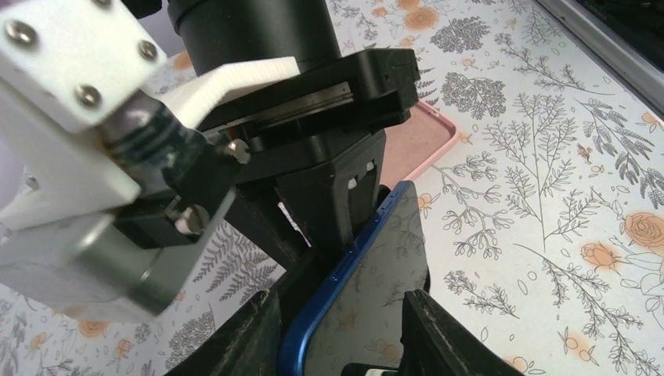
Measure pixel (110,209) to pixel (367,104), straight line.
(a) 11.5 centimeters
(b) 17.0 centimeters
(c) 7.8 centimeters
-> c
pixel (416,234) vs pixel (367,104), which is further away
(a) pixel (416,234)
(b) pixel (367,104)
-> a
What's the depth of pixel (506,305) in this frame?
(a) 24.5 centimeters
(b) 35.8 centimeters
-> a
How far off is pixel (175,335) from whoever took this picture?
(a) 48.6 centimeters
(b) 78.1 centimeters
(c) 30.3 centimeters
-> c
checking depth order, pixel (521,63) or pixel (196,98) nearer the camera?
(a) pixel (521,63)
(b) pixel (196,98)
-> b
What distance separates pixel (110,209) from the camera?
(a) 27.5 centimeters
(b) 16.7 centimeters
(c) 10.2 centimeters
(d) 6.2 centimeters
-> d
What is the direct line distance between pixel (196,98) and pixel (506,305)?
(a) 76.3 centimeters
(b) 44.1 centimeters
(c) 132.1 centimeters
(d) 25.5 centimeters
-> d
